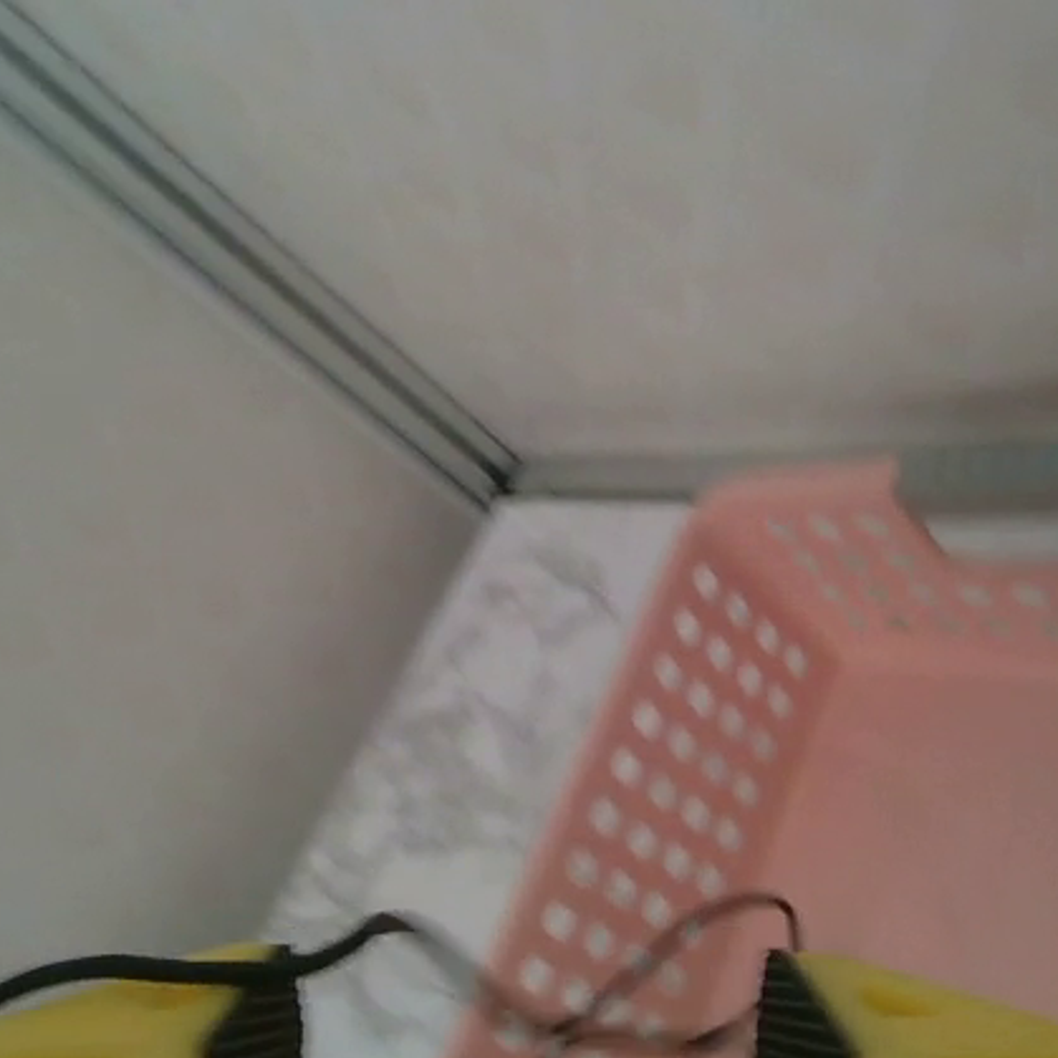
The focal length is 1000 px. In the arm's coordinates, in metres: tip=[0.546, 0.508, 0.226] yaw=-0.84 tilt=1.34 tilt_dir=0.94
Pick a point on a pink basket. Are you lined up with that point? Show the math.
Pink basket: pixel (1034, 784)
Going straight down, the gripper lands: below the image
Error right in the image: about 0.018 m
Error up in the image: about 0.116 m
Image right, in the arm's axes = (cos(yaw), sin(yaw)) = (cos(-0.84), sin(-0.84)) = (0.667, -0.745)
Image up, in the arm's axes = (-sin(yaw), cos(yaw)) = (0.745, 0.667)
Move = error right * image right + error up * image up = 0.018 * (0.667, -0.745) + 0.116 * (0.745, 0.667) = (0.098, 0.064) m
Target = tip + move = (0.546, 0.508) + (0.098, 0.064) = (0.644, 0.572) m
Length of the move = sqrt(0.098^2 + 0.064^2) = 0.117 m
Lined up (within 0.02 m)? 0.117 >= 0.02, so no
